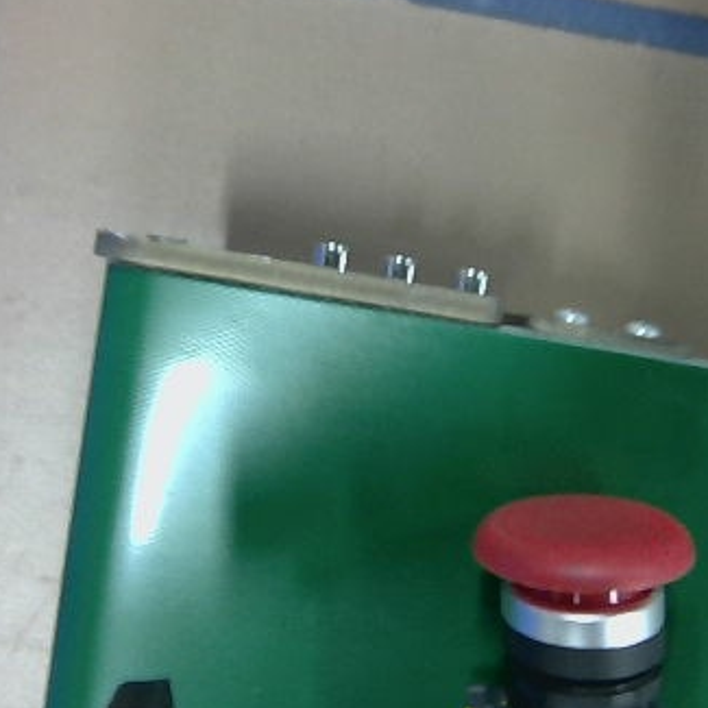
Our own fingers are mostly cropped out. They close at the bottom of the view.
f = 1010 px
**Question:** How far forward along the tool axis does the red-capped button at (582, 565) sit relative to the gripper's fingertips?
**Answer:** approximately 3.0 centimetres

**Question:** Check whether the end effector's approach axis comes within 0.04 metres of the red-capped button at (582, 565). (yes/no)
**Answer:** yes

